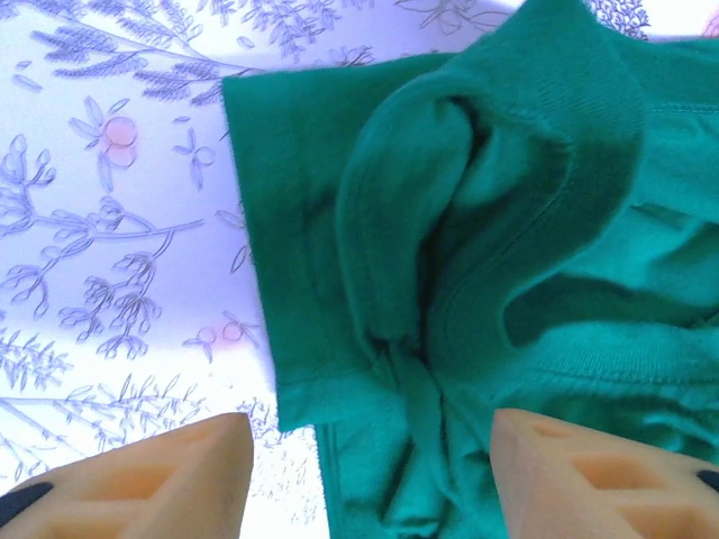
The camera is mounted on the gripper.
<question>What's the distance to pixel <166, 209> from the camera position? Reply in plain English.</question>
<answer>Looking through the camera, pixel <166, 209> is about 15.3 cm away.</answer>
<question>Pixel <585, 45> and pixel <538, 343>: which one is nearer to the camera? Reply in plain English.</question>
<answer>Of pixel <585, 45> and pixel <538, 343>, the one in front from the camera's view is pixel <585, 45>.</answer>
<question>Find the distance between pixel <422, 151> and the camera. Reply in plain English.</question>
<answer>Seen from the camera, pixel <422, 151> lies at a depth of 11.7 cm.</answer>
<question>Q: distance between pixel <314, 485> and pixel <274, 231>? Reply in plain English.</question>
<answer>The distance of pixel <314, 485> from pixel <274, 231> is about 9.4 cm.</answer>
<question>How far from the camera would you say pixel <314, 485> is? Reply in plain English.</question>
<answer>The distance between the lens and pixel <314, 485> is 16.0 cm.</answer>
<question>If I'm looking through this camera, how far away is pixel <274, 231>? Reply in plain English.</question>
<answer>Pixel <274, 231> sits 14.3 cm from the camera.</answer>
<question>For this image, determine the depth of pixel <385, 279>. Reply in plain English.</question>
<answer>Seen from the camera, pixel <385, 279> lies at a depth of 12.8 cm.</answer>
